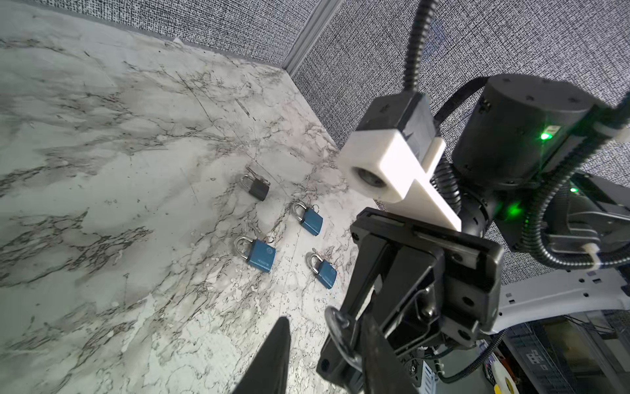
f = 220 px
The dark padlock near (259, 187) — depth in centimeters? Just the number. Answer: 38.3
The small padlock near (261, 256) — depth in centimeters? Just the number. Answer: 31.8
The blue padlock near (325, 271) — depth in centimeters? Just the number. Answer: 39.1
What direction, left or right, puts the gripper in line with the dark padlock near (259, 187)? Answer: left
Which way is the blue padlock near (325, 271) from the fingertips, left or right, and how far in centimeters? Just the number. Count right as positive. Answer: +0.5
Exercise: find the lateral displacement from the fingertips to the small padlock near (261, 256). Answer in centimeters. Just the number. Positive means right. Answer: -8.8
